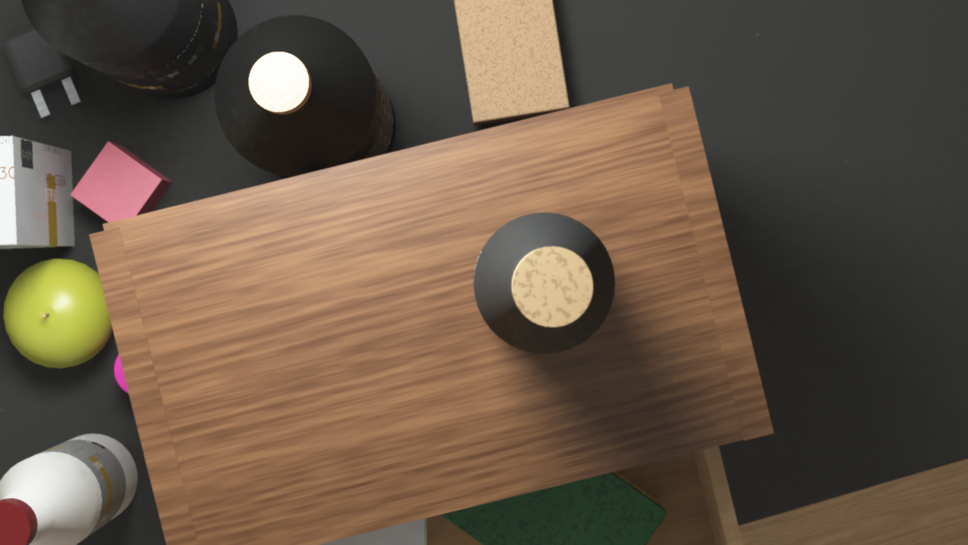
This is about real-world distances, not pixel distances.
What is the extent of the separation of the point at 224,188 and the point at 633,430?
0.425 metres

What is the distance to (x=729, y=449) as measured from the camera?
122.8 centimetres

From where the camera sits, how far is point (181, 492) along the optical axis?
0.910m

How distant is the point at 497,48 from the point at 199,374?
0.378m

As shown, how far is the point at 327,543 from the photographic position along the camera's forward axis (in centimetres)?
98.1

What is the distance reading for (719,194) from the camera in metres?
1.227

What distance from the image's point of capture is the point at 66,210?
47.43 inches

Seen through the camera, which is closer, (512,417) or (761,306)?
(512,417)

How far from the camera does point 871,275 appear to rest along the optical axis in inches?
48.32

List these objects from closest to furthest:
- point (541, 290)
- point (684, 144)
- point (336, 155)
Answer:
point (541, 290), point (684, 144), point (336, 155)

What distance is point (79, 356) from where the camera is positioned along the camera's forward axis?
1.180 meters

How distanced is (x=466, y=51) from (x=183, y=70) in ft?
0.629

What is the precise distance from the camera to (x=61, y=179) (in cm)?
119.5

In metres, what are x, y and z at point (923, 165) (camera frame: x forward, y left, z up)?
(1.227, -0.296, 0.072)

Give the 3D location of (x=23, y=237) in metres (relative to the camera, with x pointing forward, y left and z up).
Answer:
(1.089, 0.276, 0.021)

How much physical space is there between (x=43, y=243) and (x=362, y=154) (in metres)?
0.230

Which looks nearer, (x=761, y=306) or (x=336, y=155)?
(x=336, y=155)
